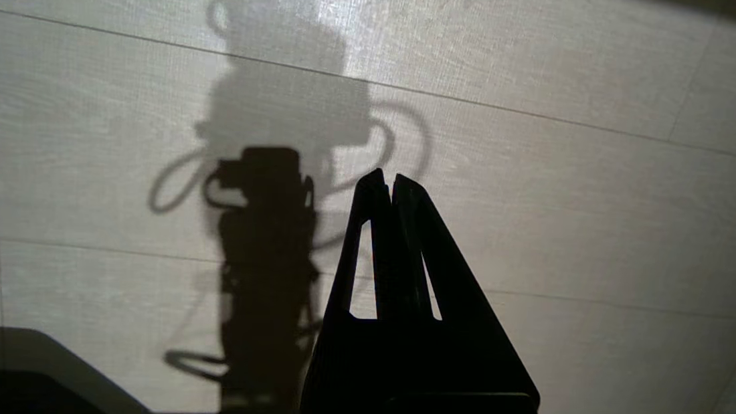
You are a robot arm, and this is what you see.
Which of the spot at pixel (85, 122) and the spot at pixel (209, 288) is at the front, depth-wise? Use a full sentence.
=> Of the spot at pixel (209, 288) and the spot at pixel (85, 122), the one nearer the lens is the spot at pixel (85, 122).
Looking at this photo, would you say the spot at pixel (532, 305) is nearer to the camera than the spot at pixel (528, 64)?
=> no
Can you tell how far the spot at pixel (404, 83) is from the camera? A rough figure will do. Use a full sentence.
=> In camera coordinates, the spot at pixel (404, 83) has a depth of 39 cm.
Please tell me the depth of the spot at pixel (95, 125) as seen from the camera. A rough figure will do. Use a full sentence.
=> The spot at pixel (95, 125) appears at a camera distance of 36 cm.
